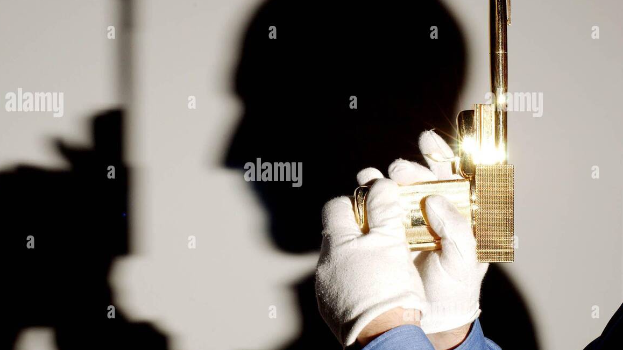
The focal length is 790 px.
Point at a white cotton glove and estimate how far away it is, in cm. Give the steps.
Position in the image: (457, 244)
Edge pixels: (424, 131), (458, 325)
Apparent size = sqrt((458 - 424)**2 + (325 - 131)**2) = 197 px
Real size ~ 14.4 cm
Distance = focal length * real size / apparent size = 790 * 14.4 / 197 = 57.7 cm
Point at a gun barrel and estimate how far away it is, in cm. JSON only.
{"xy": [498, 52], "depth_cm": 53.7}
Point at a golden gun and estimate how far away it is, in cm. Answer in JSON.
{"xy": [471, 159], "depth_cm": 54.2}
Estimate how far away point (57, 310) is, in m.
0.756
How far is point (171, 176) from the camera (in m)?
0.742
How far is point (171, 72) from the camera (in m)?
0.735
